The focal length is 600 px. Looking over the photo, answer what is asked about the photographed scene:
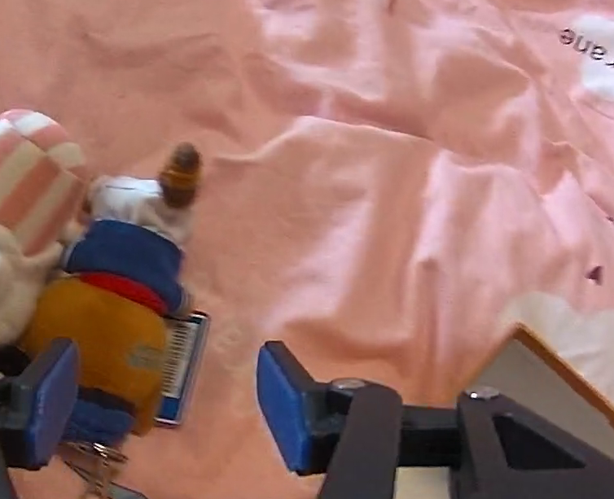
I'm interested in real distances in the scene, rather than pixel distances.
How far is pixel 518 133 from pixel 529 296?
0.143 metres

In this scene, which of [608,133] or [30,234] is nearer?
[30,234]

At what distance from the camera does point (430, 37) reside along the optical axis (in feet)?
1.398

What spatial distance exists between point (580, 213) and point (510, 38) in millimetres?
185

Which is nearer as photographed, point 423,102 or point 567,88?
point 423,102

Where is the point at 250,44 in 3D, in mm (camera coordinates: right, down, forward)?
(-32, -126, 362)

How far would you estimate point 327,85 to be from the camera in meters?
0.362

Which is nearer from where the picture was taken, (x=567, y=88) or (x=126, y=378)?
(x=126, y=378)

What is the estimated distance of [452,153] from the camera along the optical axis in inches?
15.05

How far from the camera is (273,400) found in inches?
4.63

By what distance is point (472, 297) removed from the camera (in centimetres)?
32.1

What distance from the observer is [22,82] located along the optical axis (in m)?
0.287

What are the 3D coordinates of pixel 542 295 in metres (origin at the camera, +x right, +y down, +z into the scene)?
(0.135, 0.027, 0.329)

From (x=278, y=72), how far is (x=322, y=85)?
2.8cm

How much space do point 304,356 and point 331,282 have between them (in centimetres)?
3.9

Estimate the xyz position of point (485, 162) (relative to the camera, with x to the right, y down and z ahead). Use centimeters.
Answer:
(12.0, -5.5, 39.2)

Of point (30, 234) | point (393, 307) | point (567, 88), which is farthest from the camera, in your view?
point (567, 88)

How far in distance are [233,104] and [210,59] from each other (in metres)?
0.041

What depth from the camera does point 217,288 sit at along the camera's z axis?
0.295m

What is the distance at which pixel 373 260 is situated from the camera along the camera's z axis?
1.049ft

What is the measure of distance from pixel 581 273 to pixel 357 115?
170 millimetres

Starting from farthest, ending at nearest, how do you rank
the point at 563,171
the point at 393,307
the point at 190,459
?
the point at 563,171, the point at 393,307, the point at 190,459

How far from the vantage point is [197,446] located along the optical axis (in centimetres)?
27.3
